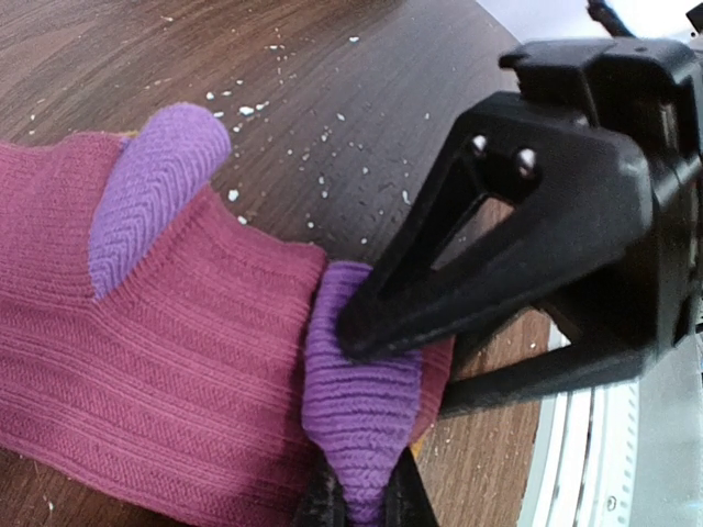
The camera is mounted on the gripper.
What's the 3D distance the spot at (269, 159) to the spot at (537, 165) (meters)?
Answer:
0.092
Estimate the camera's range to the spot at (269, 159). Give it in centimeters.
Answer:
12.6
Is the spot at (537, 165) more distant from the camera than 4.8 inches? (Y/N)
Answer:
N
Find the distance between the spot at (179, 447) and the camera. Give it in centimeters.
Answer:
6.9
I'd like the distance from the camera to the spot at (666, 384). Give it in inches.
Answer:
10.7
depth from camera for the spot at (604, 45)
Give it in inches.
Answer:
2.5
